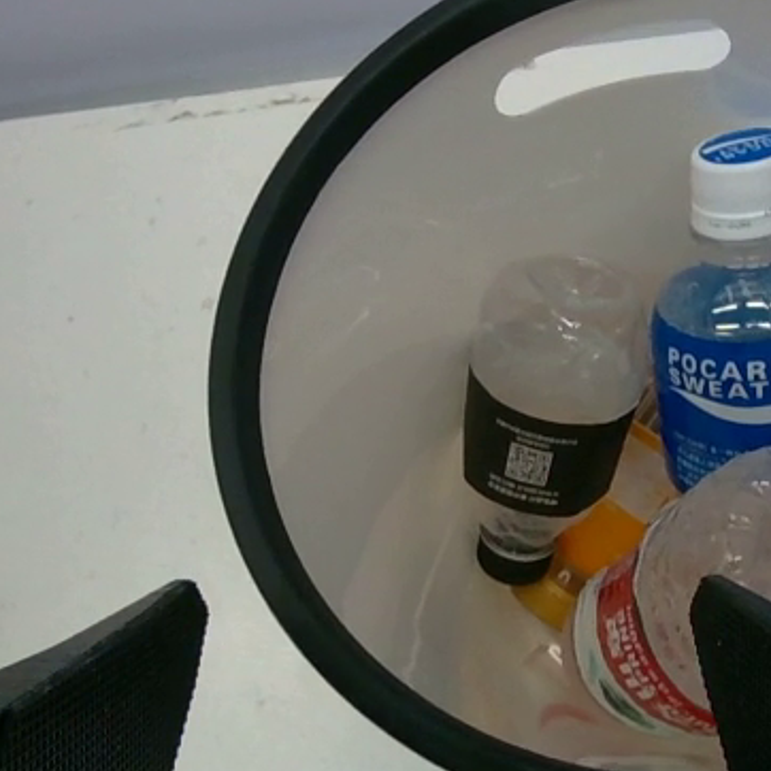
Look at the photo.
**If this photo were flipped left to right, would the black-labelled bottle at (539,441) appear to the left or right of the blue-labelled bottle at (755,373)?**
Right

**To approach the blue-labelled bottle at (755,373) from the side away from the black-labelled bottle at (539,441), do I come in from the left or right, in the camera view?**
Right

